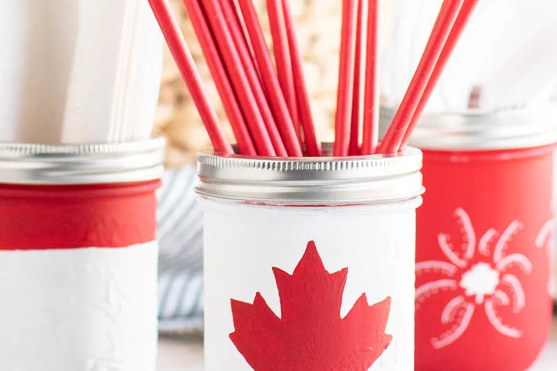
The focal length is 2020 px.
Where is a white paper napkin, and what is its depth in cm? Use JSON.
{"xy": [60, 24], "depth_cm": 87.3}
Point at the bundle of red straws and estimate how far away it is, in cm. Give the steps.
Position in the image: (281, 65)
Edges: (166, 40), (436, 80)
Size in the image = sqrt((436 - 166)^2 + (80 - 40)^2) = 273 px
True size: about 11.2 cm
Distance from the camera = focal length * true size / size in the image = 2020 * 11.2 / 273 = 82.9 cm
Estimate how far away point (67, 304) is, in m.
0.846
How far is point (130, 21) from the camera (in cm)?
85.7
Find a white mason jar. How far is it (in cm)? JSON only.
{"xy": [310, 311], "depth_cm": 80.5}
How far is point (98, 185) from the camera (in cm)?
85.2
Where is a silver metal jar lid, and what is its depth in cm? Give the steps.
Position in the image: (311, 179)
Edges: (199, 179), (422, 179)
Size in the image = 422 - 199 = 223 px
True size: about 8.9 cm
Distance from the camera = focal length * true size / size in the image = 2020 * 8.9 / 223 = 80.6 cm
